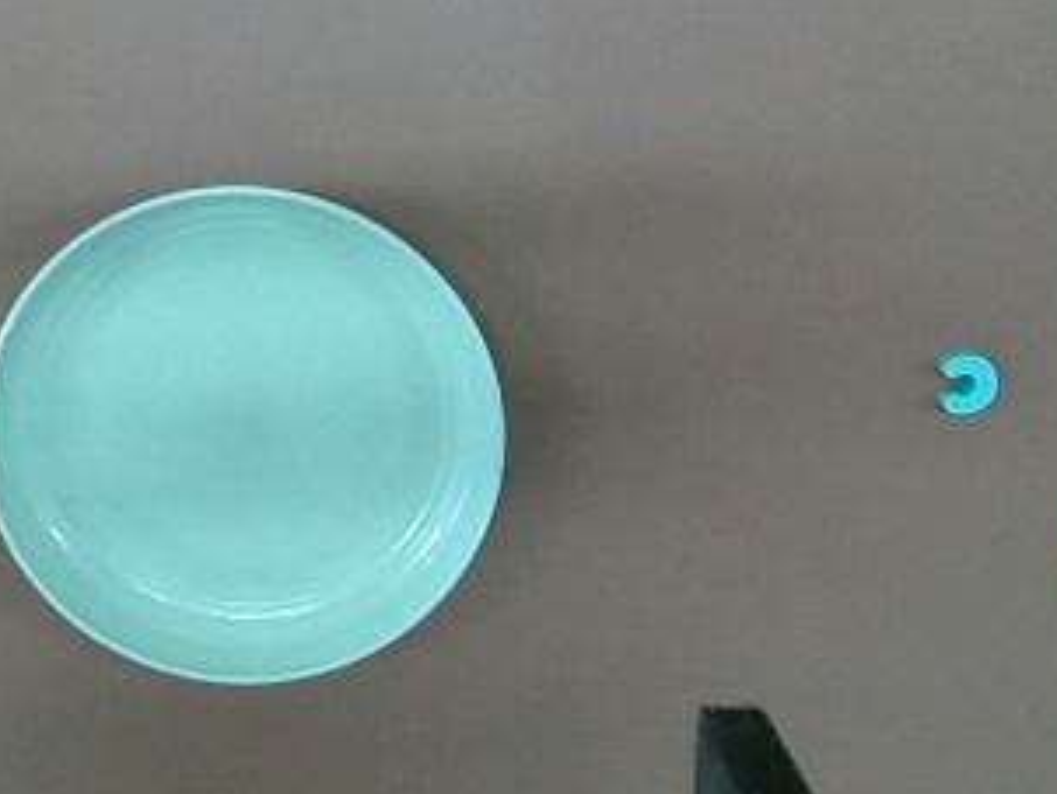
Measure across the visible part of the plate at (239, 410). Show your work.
True size ≈ 19.5 cm
Opposite edges: (241, 187), (241, 683)
Apparent size = 683 - 187 = 496 px
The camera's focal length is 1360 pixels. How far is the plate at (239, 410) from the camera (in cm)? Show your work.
Depth = focal length × true size / apparent size = 1360 × 19.5 / 496 = 53.5 cm
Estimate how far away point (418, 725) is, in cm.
56.3
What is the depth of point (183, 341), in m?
0.525
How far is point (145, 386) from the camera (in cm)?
52.8
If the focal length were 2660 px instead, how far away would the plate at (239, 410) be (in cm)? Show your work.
Depth = focal length × true size / apparent size = 2660 × 19.5 / 496 = 104.6 cm
